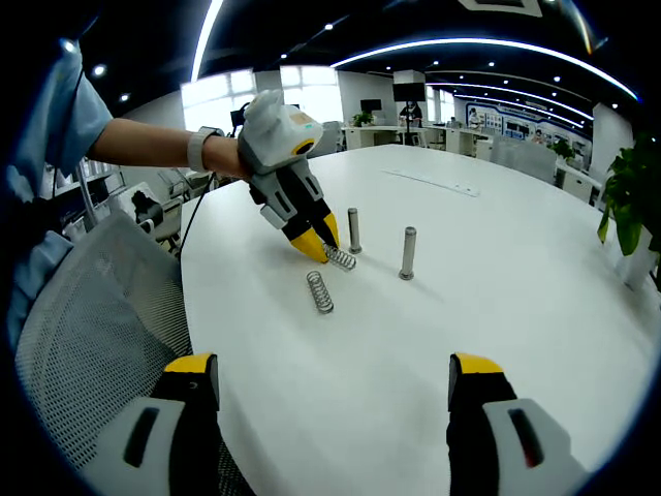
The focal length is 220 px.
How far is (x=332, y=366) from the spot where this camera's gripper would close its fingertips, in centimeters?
4.6

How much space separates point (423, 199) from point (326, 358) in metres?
0.373

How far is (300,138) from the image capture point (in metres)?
0.187

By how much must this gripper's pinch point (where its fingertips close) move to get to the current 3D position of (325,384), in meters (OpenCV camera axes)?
(-0.011, 0.038, 0.022)

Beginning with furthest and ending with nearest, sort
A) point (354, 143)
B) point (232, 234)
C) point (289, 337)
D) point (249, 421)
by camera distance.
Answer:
point (354, 143), point (232, 234), point (289, 337), point (249, 421)

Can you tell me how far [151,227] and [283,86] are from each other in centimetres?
427.3

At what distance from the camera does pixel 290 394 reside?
0.142 meters

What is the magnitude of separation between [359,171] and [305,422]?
656 mm

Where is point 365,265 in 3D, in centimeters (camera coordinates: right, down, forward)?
(3.7, 1.2, 26.4)

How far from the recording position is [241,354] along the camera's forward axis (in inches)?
6.83

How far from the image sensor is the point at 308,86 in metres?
3.947

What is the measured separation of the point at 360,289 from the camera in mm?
231

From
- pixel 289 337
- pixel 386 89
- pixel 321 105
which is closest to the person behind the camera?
pixel 289 337

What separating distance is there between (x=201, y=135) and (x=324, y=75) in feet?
18.700

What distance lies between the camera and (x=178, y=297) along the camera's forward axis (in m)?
0.298

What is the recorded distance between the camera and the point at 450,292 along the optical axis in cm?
20.8

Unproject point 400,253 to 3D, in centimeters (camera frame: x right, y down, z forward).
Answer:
(8.5, -0.3, 27.6)

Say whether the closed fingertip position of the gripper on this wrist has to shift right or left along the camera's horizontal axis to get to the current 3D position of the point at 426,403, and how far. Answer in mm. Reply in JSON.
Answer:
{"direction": "right", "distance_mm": 63}

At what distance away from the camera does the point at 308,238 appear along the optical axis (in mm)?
251

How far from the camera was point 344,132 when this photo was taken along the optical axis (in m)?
3.764

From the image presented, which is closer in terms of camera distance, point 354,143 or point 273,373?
point 273,373

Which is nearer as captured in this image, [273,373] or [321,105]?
[273,373]

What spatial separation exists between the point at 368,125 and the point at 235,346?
4.490 metres

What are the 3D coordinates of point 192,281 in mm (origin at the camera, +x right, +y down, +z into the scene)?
(-209, 38, 271)

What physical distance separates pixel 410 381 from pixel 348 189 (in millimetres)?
443

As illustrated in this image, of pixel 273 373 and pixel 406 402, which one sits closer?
pixel 406 402

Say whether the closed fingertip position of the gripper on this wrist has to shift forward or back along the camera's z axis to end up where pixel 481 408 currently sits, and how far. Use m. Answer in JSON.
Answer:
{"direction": "back", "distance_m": 0.074}
